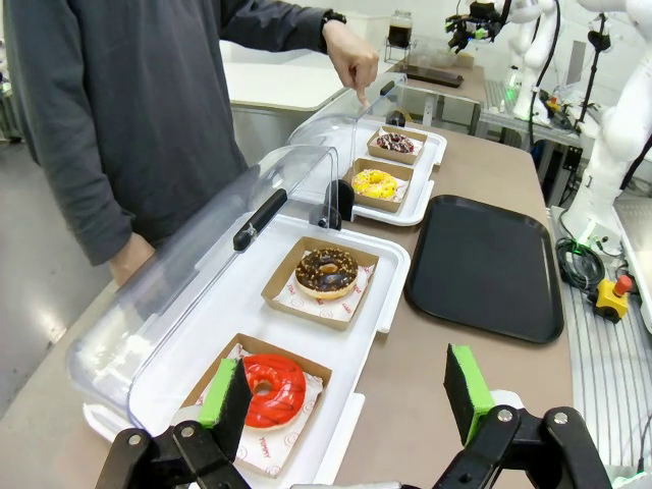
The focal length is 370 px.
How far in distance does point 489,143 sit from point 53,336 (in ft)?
6.543

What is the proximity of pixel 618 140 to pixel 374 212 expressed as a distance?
2.131 feet

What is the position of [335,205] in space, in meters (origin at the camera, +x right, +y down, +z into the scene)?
(0.016, -0.074, 0.604)

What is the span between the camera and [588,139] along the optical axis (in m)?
1.551

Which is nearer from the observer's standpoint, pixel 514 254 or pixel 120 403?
pixel 120 403

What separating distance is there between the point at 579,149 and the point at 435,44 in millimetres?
1127

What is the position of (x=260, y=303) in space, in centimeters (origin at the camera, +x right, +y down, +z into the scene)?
(-9.5, 7.7, 52.5)

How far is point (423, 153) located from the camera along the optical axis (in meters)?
0.908

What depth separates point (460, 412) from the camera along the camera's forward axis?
0.360 ft

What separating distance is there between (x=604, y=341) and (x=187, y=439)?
0.872 m

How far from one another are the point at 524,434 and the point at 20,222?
3.057m

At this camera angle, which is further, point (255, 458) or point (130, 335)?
point (255, 458)

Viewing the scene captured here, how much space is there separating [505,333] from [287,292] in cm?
32.7

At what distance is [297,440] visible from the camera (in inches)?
14.67

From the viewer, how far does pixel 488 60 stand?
2.456m

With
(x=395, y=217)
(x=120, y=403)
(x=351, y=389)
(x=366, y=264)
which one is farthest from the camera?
(x=395, y=217)

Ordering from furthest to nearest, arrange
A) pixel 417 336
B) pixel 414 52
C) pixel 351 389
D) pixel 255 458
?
pixel 414 52, pixel 417 336, pixel 351 389, pixel 255 458

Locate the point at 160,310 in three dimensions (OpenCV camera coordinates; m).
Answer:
(-0.142, 0.052, 0.294)

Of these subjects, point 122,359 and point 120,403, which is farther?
point 122,359

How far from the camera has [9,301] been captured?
1522 mm

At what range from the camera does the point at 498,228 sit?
68.7 centimetres

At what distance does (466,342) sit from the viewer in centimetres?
48.1

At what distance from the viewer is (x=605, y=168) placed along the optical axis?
2.437ft
